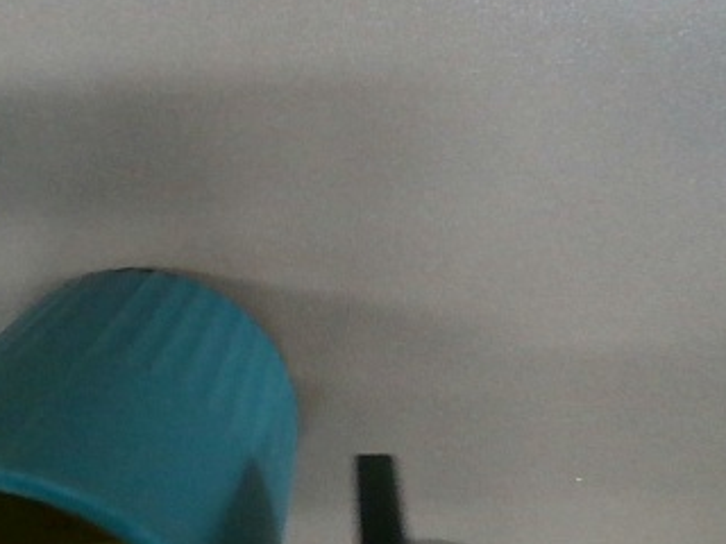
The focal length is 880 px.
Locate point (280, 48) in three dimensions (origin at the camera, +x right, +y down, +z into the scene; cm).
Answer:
(-1.8, -5.0, 19.1)

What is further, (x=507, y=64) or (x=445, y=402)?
(x=445, y=402)

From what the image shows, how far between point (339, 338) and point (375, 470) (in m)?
0.060

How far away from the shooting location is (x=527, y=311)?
20.9 centimetres

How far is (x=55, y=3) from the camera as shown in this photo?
0.189 meters

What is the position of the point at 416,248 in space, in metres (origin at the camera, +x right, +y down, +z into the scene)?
(0.012, -0.006, 0.205)

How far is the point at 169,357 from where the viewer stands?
0.170m

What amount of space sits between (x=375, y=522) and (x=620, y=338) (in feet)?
0.314

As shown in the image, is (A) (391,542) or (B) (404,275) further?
(B) (404,275)

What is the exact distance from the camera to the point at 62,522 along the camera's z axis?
21.5 centimetres

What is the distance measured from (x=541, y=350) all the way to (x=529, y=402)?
0.014m

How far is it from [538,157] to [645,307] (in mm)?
44

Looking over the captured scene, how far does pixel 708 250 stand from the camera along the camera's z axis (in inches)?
8.00

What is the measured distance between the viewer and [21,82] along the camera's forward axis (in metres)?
0.195

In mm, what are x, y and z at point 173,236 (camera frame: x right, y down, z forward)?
(-44, -8, 205)

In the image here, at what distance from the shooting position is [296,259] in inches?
8.12

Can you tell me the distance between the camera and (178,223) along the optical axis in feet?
0.669

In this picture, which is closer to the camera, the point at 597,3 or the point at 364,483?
the point at 364,483

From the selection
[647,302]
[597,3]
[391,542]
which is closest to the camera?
[391,542]

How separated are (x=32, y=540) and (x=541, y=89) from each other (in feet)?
0.509

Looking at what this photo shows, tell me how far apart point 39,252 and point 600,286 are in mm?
132

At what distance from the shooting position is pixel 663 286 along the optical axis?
8.12 inches

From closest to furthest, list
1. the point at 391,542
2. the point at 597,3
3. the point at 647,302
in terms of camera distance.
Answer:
the point at 391,542 → the point at 597,3 → the point at 647,302
